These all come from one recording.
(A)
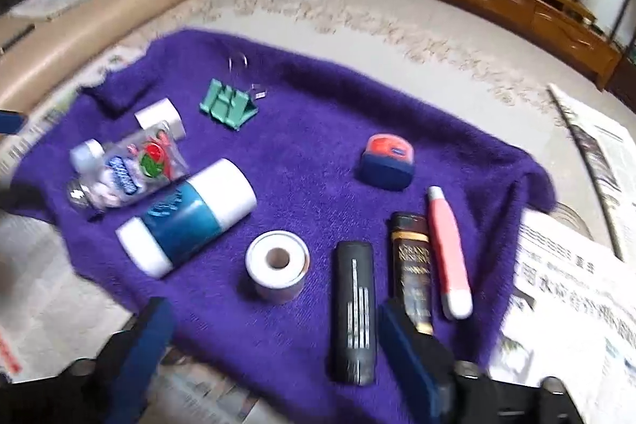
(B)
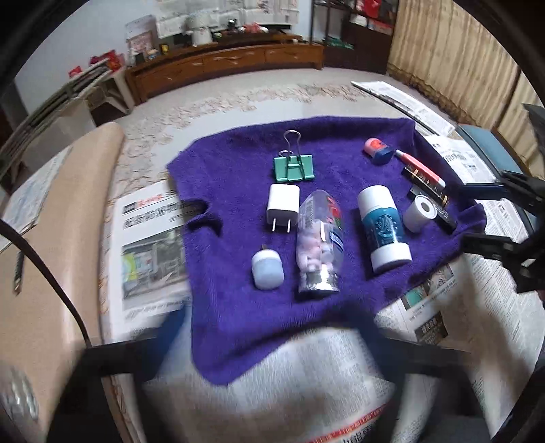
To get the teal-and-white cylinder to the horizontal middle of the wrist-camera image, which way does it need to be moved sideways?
left
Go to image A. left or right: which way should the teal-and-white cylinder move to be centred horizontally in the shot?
right
